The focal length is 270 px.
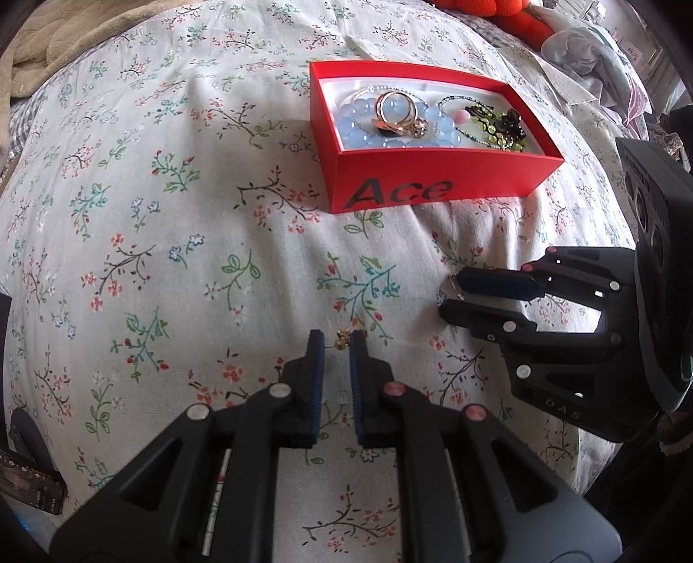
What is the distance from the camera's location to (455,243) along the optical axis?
0.17m

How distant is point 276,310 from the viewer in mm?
137

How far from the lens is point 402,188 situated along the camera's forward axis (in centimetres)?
14.9

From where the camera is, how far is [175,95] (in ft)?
0.59

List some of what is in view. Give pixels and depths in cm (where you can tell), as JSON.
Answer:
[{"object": "small gold earring", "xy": [344, 339]}, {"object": "floral bedspread", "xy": [173, 242], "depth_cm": 13.8}]

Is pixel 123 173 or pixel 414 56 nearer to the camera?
pixel 123 173

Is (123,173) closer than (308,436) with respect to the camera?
No

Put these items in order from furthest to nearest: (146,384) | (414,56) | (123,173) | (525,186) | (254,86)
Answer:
(414,56) > (254,86) > (525,186) > (123,173) > (146,384)

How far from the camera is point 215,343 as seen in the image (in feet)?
0.41

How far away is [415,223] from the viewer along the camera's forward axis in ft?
0.56

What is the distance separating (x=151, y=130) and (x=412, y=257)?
231 millimetres

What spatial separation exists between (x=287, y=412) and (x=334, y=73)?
19.5 cm

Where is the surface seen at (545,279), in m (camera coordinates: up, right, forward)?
(-0.004, 0.125, 0.121)

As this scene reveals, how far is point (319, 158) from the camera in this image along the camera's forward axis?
6.77 inches

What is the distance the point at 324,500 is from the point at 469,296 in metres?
0.15

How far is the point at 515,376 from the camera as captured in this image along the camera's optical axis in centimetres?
9.1

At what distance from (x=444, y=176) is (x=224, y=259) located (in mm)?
137

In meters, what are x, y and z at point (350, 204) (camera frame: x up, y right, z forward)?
(0.041, 0.009, 0.156)
